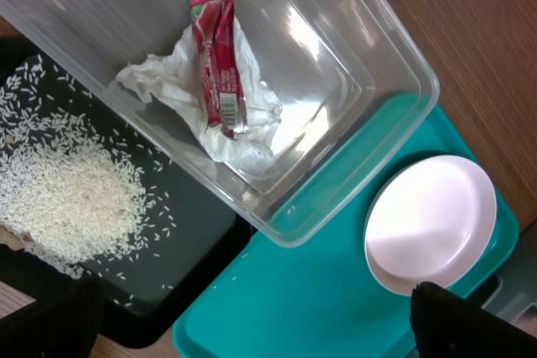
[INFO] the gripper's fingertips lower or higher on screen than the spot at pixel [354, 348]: higher
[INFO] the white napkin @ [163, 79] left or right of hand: left
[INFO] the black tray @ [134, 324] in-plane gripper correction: 13.9 centimetres to the left and 23.0 centimetres down
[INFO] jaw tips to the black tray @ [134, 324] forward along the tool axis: 18.0 centimetres
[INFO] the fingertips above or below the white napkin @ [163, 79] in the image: below
